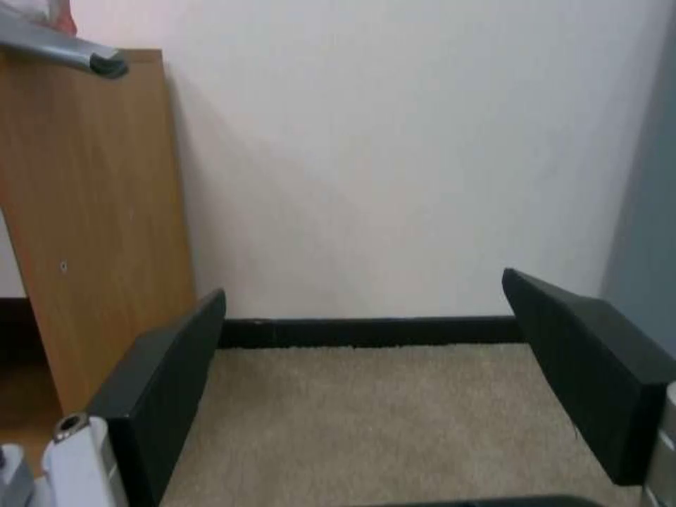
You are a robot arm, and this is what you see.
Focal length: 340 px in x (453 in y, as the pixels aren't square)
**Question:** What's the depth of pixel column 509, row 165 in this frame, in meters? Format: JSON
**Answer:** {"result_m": 0.625}

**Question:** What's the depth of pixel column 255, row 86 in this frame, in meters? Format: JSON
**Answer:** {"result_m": 0.573}

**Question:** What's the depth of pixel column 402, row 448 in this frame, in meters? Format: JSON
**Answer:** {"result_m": 0.555}

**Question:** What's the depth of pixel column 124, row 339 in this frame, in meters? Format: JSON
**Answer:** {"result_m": 0.446}

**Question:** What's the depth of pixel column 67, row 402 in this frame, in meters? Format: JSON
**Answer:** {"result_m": 0.360}

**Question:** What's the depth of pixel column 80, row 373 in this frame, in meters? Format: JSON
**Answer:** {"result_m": 0.371}

